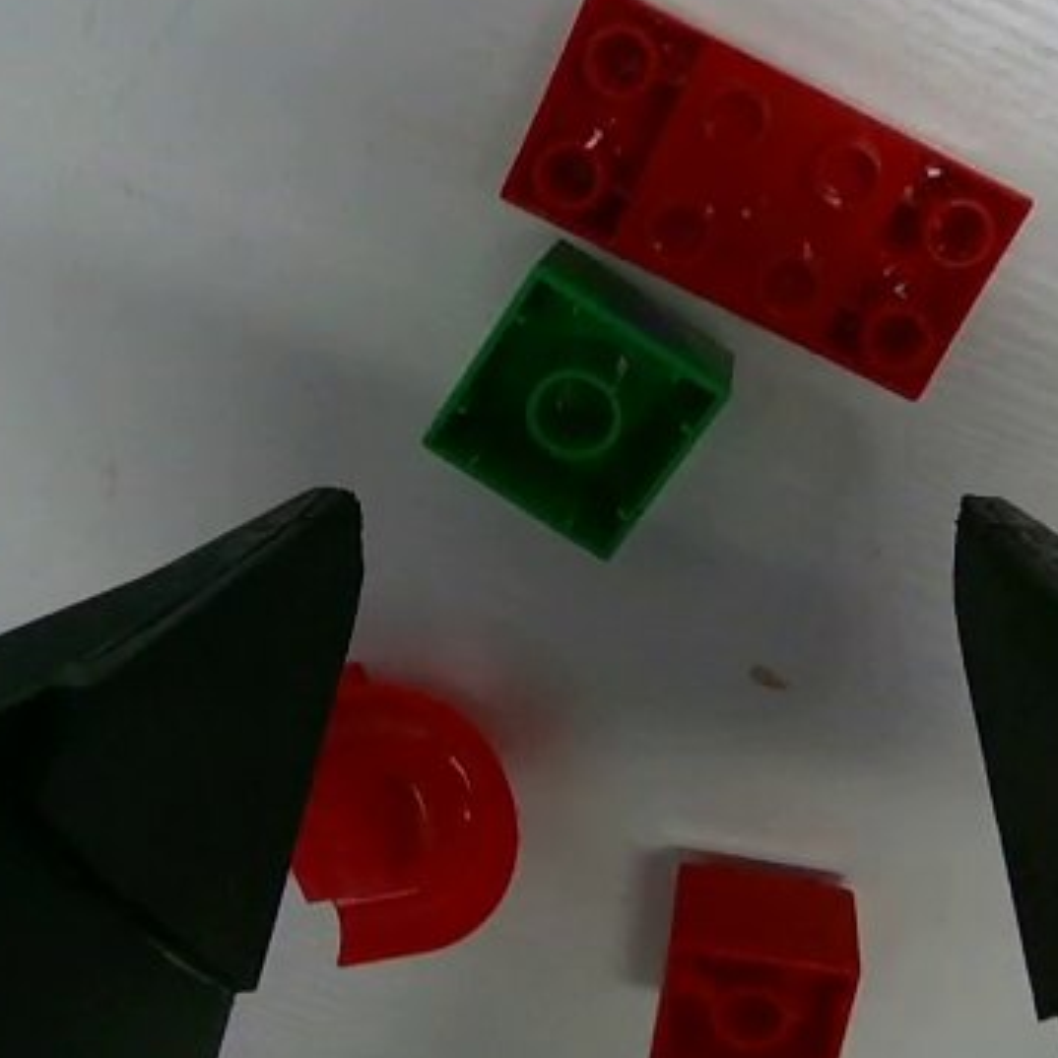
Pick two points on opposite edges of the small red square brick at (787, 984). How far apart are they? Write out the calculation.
Physical size ~ 3.3 cm
Opposite edges: (665, 966), (855, 994)
Size in pixels = sqrt((855 - 665)**2 + (994 - 966)**2) = 192 px
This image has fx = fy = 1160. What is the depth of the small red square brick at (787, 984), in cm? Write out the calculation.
Distance from the camera = focal length * physical size / size in pixels = 1160 * 3.3 / 192 = 19.9 cm
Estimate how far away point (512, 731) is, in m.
0.20
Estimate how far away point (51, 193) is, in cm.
17.9
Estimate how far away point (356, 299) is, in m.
0.18
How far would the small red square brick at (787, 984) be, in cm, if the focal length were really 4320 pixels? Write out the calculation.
Distance from the camera = focal length * physical size / size in pixels = 4320 * 3.3 / 192 = 74.2 cm
